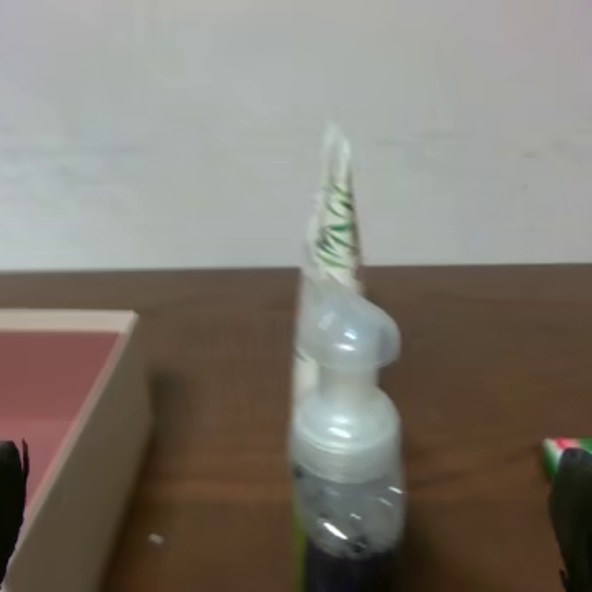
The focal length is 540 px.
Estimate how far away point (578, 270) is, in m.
0.611
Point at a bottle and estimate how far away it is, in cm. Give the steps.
Pixel: (344, 443)
Edge pixels: (289, 439), (397, 434)
Size in the image = sqrt((397 - 289)**2 + (439 - 434)**2) = 108 px
True size ~ 4.0 cm
Distance = focal length * true size / size in the image = 540 * 4.0 / 108 = 20.0 cm
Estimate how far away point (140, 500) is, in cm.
32.8
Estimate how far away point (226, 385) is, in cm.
43.0
